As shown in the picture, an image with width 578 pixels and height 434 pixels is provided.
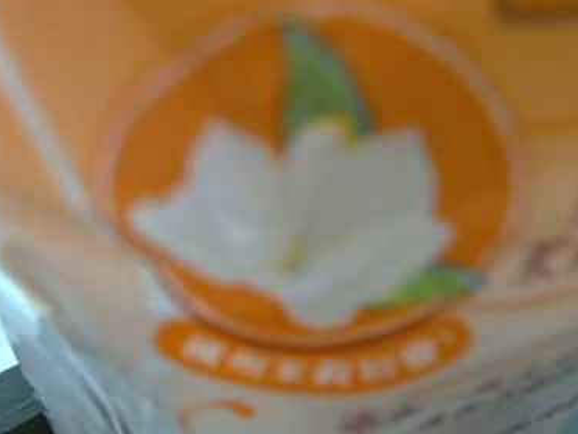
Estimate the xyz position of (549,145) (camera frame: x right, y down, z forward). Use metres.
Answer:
(0.019, -0.005, 0.044)

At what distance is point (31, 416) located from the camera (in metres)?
0.08

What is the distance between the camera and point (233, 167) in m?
0.04

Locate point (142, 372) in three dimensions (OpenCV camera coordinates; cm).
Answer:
(-1.3, 1.4, 5.5)

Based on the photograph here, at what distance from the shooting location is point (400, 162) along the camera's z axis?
44 millimetres

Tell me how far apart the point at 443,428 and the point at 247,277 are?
26mm

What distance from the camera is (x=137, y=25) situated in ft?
0.14

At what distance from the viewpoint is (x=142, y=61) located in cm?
4.2

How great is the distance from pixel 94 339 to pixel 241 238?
0.063 ft

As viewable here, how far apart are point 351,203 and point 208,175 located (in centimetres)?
1.1

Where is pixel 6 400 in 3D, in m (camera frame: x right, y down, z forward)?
(-0.039, 0.025, 0.083)

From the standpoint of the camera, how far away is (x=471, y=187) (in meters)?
0.04

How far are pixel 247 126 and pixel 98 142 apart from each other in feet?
0.04

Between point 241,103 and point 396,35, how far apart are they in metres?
0.01

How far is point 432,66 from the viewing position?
0.138 feet

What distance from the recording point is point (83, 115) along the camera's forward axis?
1.73 inches

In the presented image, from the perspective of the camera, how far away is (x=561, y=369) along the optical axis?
0.183 ft

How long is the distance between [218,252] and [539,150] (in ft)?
0.08
